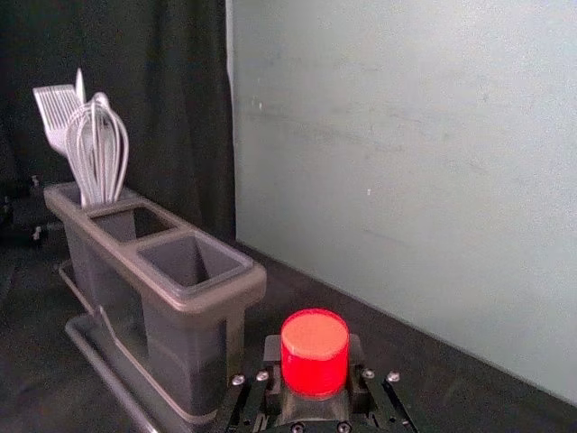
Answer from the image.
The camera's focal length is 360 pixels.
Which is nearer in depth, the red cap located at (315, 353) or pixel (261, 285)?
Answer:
The red cap located at (315, 353) is the nearer one.
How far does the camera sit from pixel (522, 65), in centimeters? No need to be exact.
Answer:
Estimated at 53 centimeters.
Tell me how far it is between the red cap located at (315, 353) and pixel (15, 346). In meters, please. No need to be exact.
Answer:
Close to 0.38 meters.
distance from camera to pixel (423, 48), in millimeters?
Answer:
Approximately 606 millimeters.
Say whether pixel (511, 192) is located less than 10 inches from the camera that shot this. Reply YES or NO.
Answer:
NO
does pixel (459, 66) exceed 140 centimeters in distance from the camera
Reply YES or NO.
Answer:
NO
